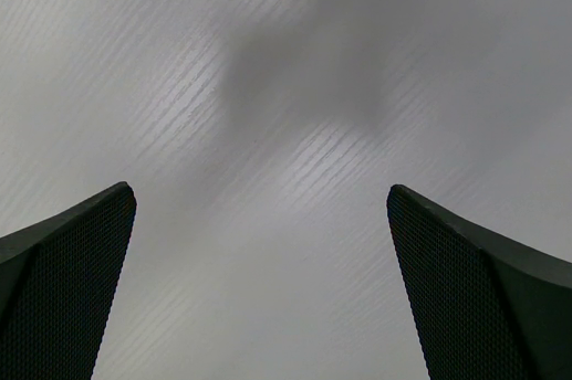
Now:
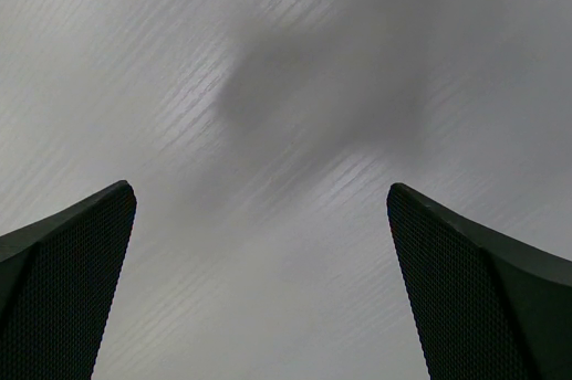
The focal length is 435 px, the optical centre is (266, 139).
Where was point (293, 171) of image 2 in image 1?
[260, 167]
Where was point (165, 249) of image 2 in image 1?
[148, 247]
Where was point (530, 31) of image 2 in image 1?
[454, 32]
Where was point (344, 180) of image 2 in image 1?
[306, 172]
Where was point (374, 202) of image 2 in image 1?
[334, 190]
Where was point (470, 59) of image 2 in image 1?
[406, 58]
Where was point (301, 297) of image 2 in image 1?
[276, 282]
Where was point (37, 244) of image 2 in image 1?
on the gripper
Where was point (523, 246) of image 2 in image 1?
on the gripper
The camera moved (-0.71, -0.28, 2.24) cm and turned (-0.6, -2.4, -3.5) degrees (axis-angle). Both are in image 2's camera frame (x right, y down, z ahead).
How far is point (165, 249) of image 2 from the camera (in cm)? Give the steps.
Match in image 1: (148, 247)
Lens distortion: small
Without the rotation = (148, 247) rotated by (0.6, 2.4, 3.5) degrees = (161, 234)
Shift in y = 234 - 249 = -15 px
Pixels from centre = 234 - 139 = 95 px
Depth = (focal length * move down - pixels from centre * move ahead) / shift = (435 * (-0.28) - 95 * 2.24) / (-15) = (-121.8 - 212.8) / (-15) = -334.6 / (-15) = 22.3 cm
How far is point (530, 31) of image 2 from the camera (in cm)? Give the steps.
Match in image 1: (454, 32)
Lens distortion: small
Without the rotation = (454, 32) rotated by (0.6, 2.4, 3.5) degrees = (483, 38)
Shift in x = 483 - 530 = -47 px
Pixels from centre = 483 - 266 = 217 px
Depth = (focal length * move right - pixels from centre * move ahead) / shift = (435 * (-0.71) - 217 * 2.24) / (-47) = (-308.85 - 486.08) / (-47) = -794.93 / (-47) = 16.9 cm
